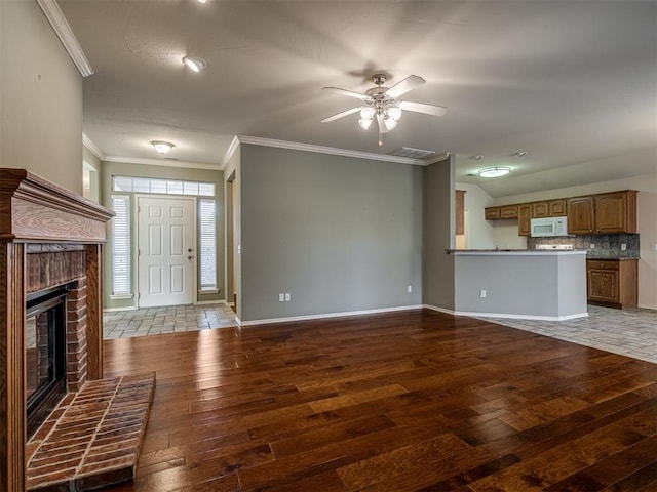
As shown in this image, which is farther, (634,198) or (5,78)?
(634,198)

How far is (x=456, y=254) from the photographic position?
5.24 metres

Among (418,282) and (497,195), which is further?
(497,195)

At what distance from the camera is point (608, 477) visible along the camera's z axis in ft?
5.17

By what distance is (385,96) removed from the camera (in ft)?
9.14

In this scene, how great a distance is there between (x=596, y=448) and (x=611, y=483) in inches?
11.7

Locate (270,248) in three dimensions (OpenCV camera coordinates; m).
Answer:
(-0.86, 0.04, 4.70)

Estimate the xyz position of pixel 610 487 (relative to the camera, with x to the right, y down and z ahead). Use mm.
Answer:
(1335, 1146, 1511)

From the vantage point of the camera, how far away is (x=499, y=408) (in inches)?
87.7

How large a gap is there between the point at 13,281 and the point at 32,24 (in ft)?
5.65

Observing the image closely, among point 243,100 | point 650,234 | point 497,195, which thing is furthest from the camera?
point 497,195

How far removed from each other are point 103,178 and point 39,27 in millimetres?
4024

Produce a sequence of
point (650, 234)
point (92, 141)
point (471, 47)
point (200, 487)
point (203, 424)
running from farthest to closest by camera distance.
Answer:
point (650, 234) > point (92, 141) > point (471, 47) > point (203, 424) > point (200, 487)

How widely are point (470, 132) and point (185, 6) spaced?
3682 mm

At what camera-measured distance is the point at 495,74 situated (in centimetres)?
283

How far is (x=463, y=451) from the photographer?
1.77 metres

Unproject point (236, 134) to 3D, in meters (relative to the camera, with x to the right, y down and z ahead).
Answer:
(-1.27, -1.54, 4.39)

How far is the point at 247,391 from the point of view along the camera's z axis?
2.53 meters

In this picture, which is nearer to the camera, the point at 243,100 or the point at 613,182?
the point at 243,100

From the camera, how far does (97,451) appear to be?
65.2 inches

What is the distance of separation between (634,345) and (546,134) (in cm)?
284

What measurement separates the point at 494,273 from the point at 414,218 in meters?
1.60

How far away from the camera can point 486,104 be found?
11.3 ft
